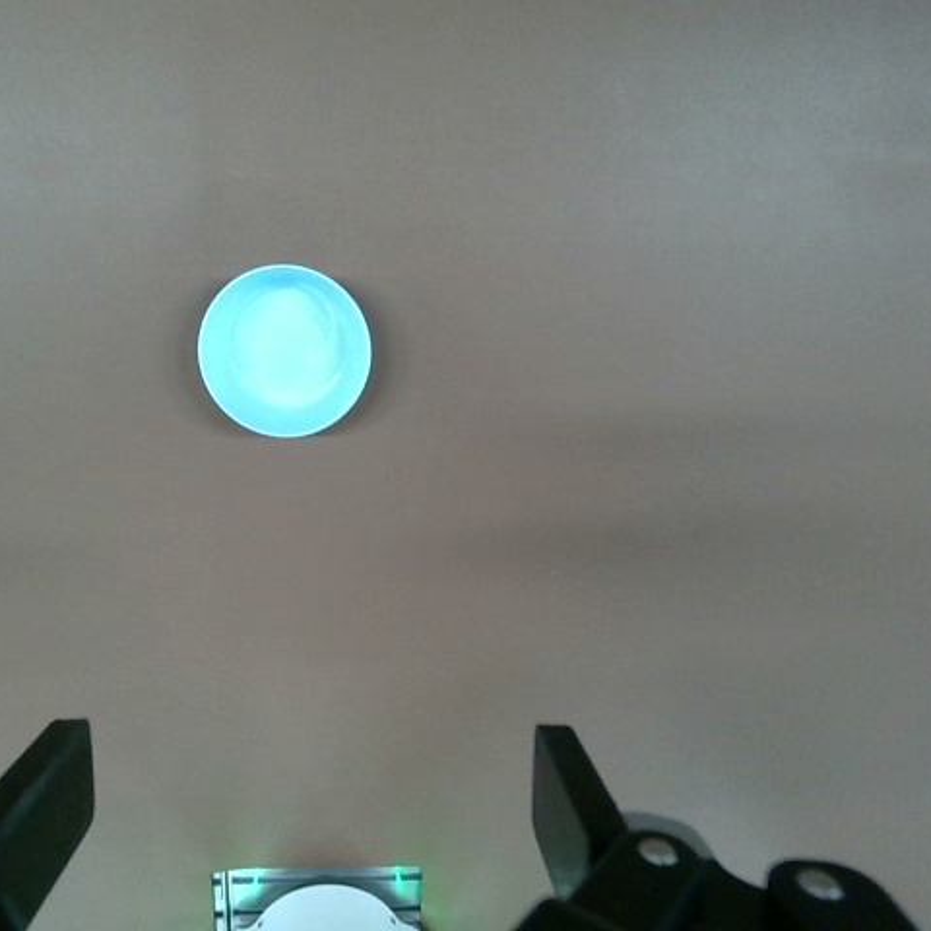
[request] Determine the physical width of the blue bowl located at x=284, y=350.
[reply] roughly 12.1 cm
